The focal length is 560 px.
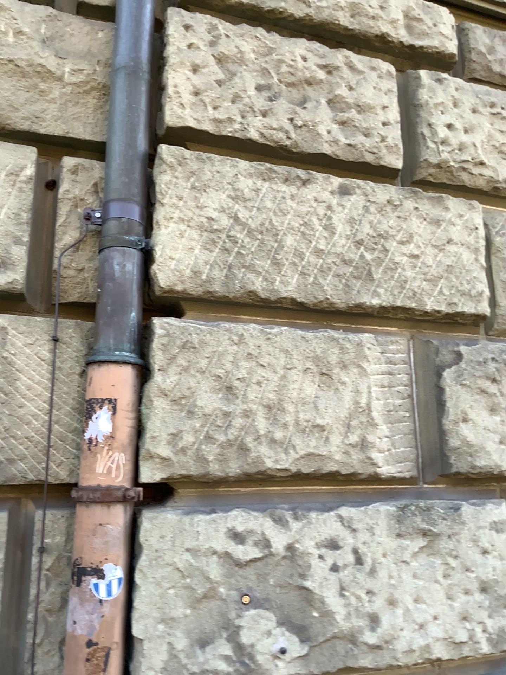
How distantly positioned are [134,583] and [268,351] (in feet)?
2.27

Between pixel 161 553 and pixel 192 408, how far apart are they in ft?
1.20

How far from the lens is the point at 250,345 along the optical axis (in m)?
1.57

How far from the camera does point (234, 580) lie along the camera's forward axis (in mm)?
1427

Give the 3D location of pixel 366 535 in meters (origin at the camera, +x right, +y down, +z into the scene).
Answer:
(0.32, 0.58, 1.57)

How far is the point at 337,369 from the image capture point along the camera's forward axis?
5.40 ft

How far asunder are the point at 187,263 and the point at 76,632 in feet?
3.13

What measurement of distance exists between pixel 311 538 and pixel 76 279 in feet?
3.17

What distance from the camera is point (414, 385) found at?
1.84 m

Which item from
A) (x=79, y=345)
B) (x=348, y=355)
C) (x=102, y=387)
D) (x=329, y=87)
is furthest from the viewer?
(x=329, y=87)

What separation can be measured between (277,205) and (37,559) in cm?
118

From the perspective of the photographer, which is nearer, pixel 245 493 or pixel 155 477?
pixel 155 477

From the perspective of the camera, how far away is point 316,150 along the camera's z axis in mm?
1821

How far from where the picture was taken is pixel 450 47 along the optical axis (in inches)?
83.8

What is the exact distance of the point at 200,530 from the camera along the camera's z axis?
4.63 feet

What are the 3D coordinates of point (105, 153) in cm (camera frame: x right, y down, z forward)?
(-44, -53, 166)

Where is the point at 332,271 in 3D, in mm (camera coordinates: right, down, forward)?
(248, -182, 1730)

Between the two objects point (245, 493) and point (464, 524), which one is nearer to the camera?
point (245, 493)

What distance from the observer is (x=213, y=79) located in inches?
68.4

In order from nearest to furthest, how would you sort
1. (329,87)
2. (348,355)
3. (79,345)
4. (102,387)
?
(102,387) → (79,345) → (348,355) → (329,87)

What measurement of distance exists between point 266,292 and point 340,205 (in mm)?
396

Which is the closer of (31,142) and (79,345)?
(79,345)

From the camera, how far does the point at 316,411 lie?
1.60 m
